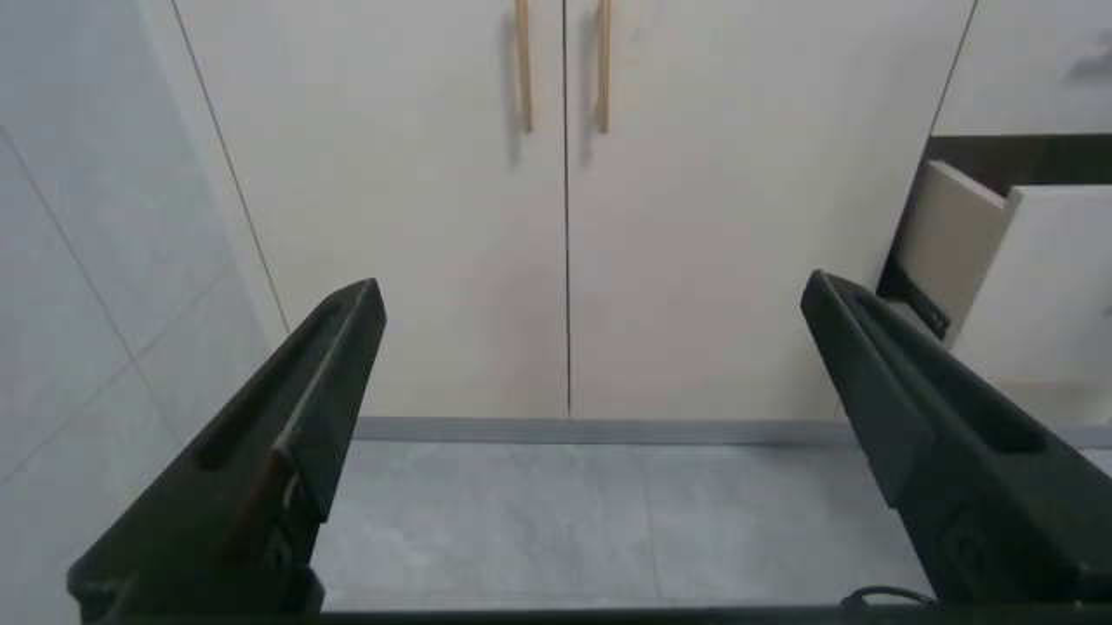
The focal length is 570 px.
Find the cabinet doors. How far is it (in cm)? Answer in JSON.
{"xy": [574, 191], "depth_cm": 68.3}
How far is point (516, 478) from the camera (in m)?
0.96
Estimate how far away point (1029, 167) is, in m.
0.65
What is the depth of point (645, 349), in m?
0.83
